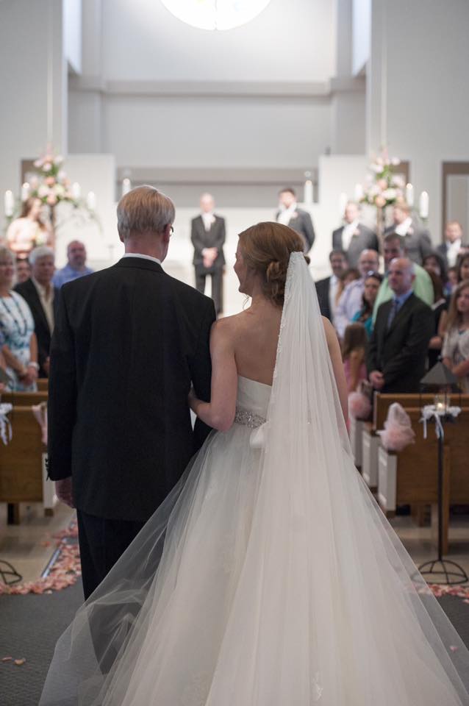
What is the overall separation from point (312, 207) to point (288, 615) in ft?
46.7

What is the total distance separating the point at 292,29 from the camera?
63.8ft

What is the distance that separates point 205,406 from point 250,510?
341 mm

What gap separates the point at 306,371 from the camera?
301cm

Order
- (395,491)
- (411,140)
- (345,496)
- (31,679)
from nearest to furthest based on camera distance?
(345,496) → (31,679) → (395,491) → (411,140)

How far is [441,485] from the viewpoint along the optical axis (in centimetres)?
506

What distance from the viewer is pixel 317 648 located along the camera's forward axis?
8.75 ft

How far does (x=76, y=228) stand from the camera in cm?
1658

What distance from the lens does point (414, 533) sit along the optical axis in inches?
236

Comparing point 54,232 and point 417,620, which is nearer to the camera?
point 417,620

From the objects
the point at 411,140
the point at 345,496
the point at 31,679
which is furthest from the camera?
the point at 411,140

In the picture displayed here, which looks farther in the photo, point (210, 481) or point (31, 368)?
point (31, 368)

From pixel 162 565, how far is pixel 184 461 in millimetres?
320

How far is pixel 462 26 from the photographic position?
683 inches

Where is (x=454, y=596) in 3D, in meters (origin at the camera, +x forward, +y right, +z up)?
(4.70, 1.04, -1.15)

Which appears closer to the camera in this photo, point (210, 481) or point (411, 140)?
point (210, 481)

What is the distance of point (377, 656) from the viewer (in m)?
2.72

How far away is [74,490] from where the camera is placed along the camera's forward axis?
10.1 ft

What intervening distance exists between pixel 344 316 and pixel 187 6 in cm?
1183

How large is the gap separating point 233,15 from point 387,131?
14.1ft

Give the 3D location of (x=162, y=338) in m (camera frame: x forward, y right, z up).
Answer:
(2.98, -0.22, 0.04)

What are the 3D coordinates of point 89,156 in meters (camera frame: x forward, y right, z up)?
(16.84, -2.46, 3.33)

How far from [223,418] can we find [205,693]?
0.78m
